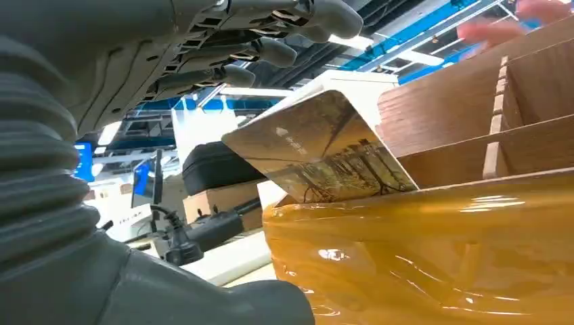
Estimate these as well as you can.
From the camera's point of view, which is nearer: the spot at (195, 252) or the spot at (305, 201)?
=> spot at (305, 201)
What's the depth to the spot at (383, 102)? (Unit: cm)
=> 25.8
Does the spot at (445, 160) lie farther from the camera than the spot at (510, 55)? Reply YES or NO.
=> NO
